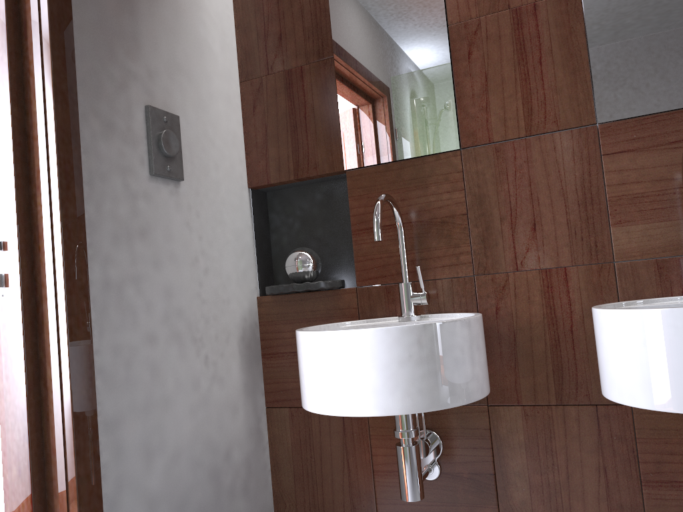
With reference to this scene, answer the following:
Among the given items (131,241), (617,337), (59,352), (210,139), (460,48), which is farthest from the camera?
(210,139)

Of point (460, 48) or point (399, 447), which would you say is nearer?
point (399, 447)

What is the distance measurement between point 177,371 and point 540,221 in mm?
918

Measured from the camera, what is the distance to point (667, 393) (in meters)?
0.95

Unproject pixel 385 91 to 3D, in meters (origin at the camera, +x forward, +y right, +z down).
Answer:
(1.56, 0.12, -0.44)

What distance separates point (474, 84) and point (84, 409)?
1.14m

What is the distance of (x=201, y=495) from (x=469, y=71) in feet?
3.99

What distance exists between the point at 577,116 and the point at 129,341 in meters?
1.12

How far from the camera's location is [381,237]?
4.34 feet

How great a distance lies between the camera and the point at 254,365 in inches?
65.4

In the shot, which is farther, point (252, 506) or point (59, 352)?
point (252, 506)

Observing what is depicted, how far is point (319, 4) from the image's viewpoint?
5.42 ft

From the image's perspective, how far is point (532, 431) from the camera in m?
1.39

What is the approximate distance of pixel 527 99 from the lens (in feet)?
4.64

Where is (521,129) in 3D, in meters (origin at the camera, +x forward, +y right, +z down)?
(1.42, 0.43, -0.30)

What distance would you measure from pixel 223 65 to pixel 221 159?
0.29m

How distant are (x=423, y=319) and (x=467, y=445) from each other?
32cm

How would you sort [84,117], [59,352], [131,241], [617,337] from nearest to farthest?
1. [617,337]
2. [59,352]
3. [84,117]
4. [131,241]

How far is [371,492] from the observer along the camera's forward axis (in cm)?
155

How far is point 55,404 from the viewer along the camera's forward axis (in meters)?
1.10

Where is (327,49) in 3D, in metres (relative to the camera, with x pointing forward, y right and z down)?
(1.64, -0.04, -0.57)

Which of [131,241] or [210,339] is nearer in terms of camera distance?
[131,241]

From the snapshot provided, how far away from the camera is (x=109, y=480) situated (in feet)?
3.78
